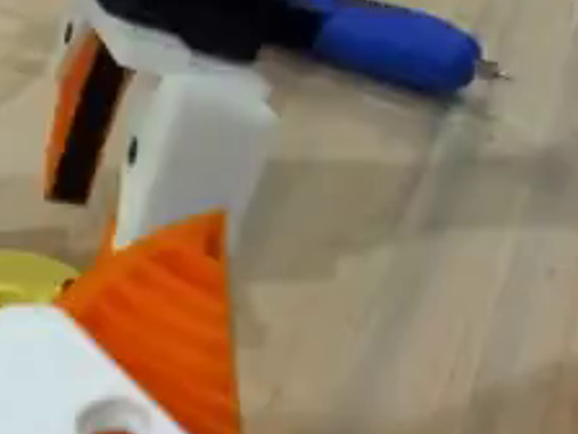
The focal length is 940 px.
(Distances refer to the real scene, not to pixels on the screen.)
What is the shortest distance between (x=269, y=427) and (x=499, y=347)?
0.12 metres

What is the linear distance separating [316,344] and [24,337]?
10.66 inches

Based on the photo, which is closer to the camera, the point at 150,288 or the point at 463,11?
the point at 150,288

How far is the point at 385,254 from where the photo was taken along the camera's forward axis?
463 millimetres

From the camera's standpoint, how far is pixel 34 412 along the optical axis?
0.13m

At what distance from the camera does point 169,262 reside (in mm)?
169

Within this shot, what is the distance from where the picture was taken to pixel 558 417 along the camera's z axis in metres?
0.39

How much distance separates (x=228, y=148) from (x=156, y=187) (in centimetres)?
2.7

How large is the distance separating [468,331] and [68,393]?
0.32 metres

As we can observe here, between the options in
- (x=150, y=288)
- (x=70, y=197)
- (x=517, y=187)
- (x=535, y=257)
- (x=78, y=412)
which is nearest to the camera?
(x=78, y=412)

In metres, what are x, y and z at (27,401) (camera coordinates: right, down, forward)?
(-0.037, 0.026, 0.130)

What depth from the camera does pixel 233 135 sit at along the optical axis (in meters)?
0.29

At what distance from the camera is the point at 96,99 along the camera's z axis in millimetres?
350

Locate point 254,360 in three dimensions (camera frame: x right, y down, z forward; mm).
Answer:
(-15, 59, 392)

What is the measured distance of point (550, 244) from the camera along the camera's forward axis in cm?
48.9

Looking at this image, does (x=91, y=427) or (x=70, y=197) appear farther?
(x=70, y=197)

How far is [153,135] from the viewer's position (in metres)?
0.30

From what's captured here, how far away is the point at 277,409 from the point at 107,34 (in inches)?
6.39

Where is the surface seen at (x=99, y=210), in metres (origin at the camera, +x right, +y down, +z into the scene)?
(-0.093, -0.003, 0.456)

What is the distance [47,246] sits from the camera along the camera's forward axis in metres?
0.43

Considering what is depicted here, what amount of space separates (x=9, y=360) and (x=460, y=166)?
16.71 inches

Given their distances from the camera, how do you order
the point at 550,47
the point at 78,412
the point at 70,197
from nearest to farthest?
the point at 78,412, the point at 70,197, the point at 550,47

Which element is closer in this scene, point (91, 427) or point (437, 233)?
point (91, 427)
